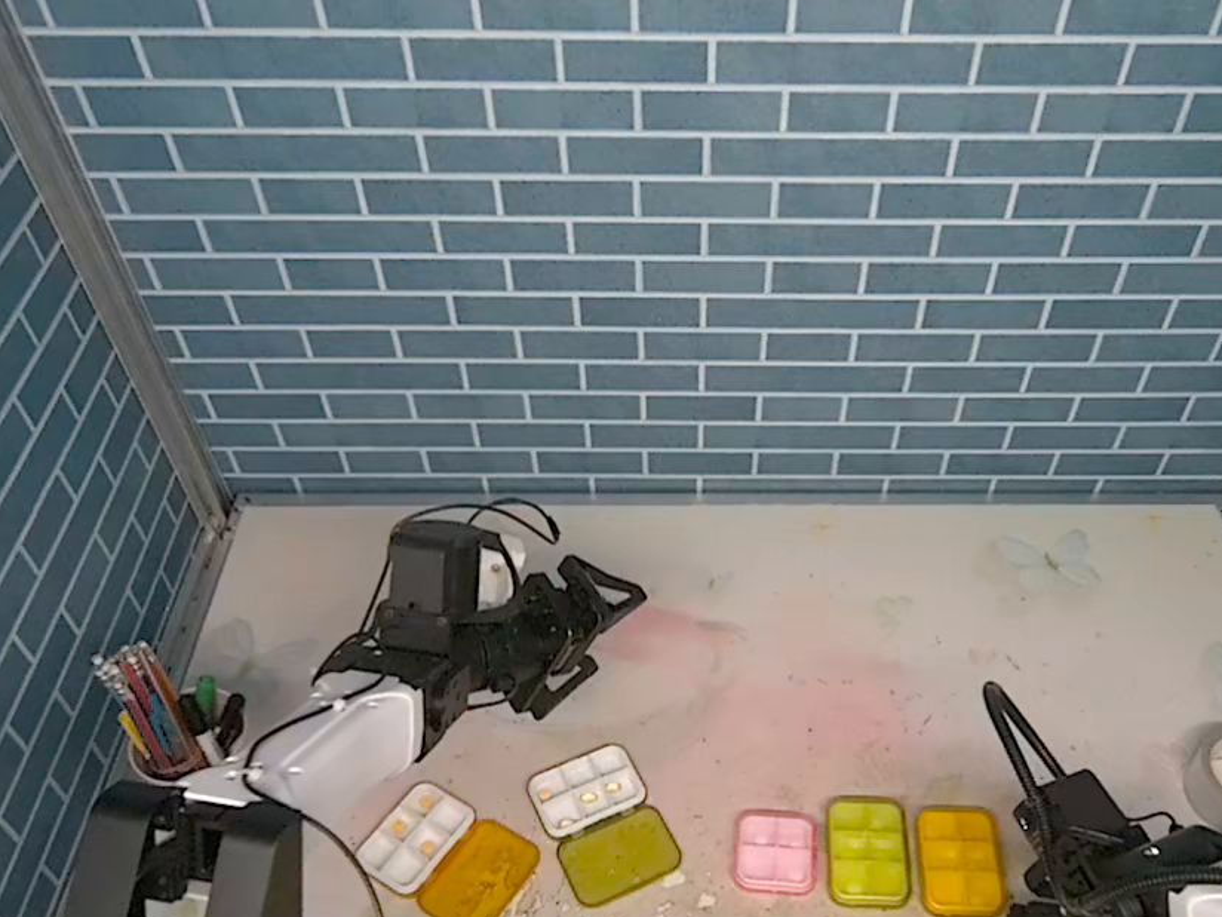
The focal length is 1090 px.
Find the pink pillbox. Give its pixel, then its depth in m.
(771, 853), 0.949 m
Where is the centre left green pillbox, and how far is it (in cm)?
(611, 840), 97.2 cm
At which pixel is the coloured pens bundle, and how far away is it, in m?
(174, 730), 0.896 m
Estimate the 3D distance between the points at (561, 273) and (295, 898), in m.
0.71
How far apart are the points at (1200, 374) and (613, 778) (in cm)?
73.8
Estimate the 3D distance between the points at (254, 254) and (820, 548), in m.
0.64
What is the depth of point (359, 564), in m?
1.19
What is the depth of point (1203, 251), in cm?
103.4
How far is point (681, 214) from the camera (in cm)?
99.9
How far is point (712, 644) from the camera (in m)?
1.11
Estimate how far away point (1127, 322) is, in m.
1.10
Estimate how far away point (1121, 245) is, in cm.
102.9
